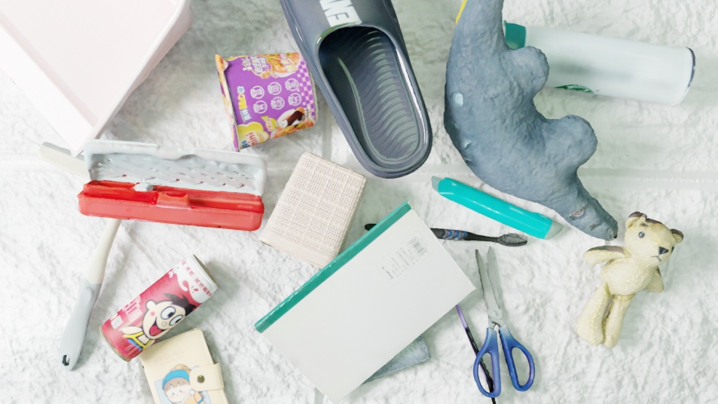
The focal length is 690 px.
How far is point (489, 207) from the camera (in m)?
0.80
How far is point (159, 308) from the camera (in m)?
0.76
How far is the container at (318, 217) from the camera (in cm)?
77.4
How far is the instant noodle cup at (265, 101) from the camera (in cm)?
77.6
